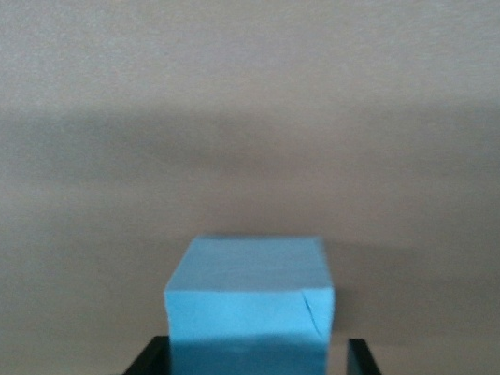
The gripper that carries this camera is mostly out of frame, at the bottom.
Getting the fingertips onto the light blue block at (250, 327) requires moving 1 mm left, 29 mm up and 29 mm back.
